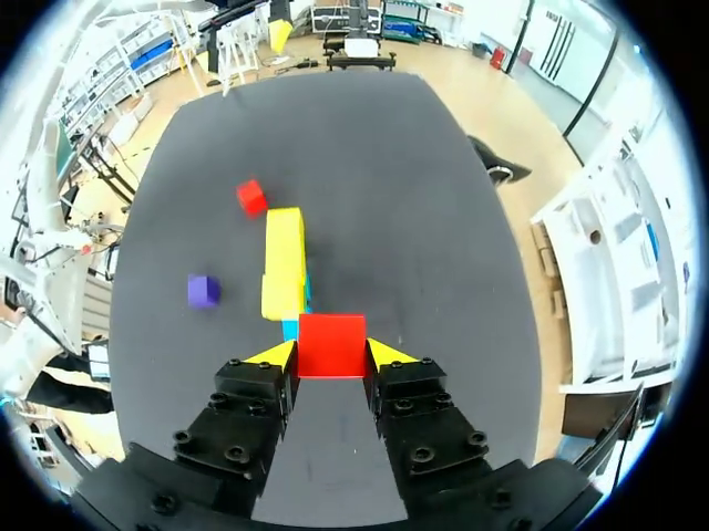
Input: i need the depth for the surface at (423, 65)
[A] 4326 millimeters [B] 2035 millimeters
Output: [B] 2035 millimeters
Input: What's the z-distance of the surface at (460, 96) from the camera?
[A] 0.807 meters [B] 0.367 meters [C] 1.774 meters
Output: [C] 1.774 meters
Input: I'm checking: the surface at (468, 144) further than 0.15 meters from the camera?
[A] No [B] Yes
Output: [B] Yes
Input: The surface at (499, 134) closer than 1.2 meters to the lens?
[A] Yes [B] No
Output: [B] No
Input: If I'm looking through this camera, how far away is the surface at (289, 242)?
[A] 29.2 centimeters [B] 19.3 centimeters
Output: [B] 19.3 centimeters
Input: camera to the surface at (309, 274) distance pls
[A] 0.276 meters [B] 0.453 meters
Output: [A] 0.276 meters
